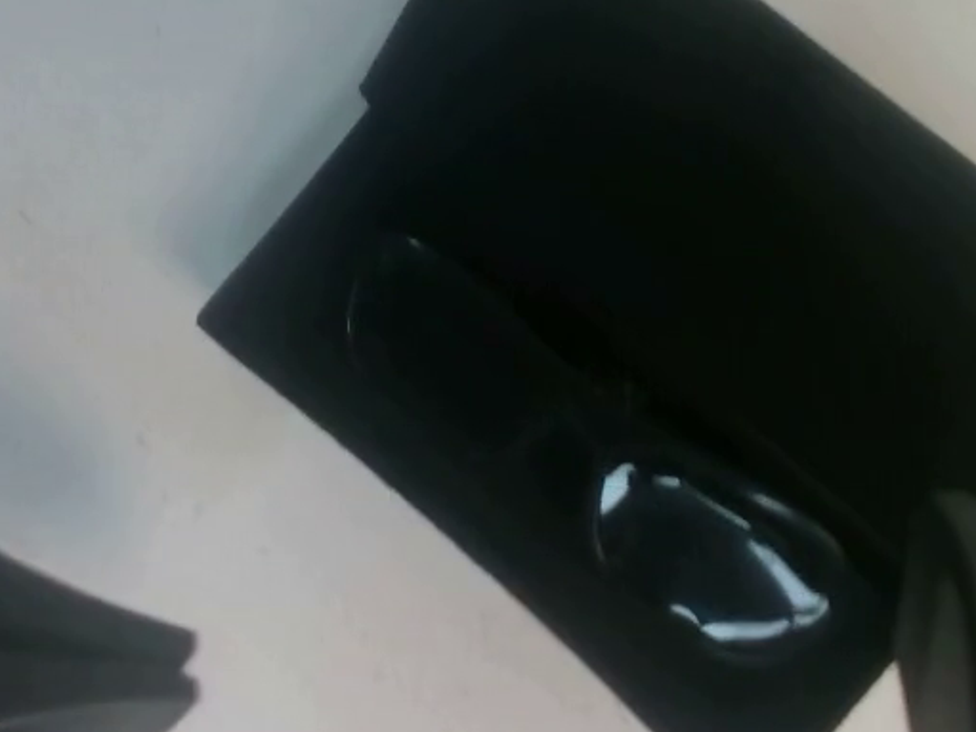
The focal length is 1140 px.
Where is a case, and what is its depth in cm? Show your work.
Position in the image: (751, 215)
Opposite edges: (383, 47), (907, 522)
Size in the image = √((907 − 383)² + (522 − 47)²) = 707 px
Physical size ≈ 14.9 cm
Distance = focal length × physical size ÷ size in the image = 1140 × 14.9 ÷ 707 = 24.0 cm
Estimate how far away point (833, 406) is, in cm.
23.1
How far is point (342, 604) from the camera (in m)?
0.288
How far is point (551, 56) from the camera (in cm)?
24.0
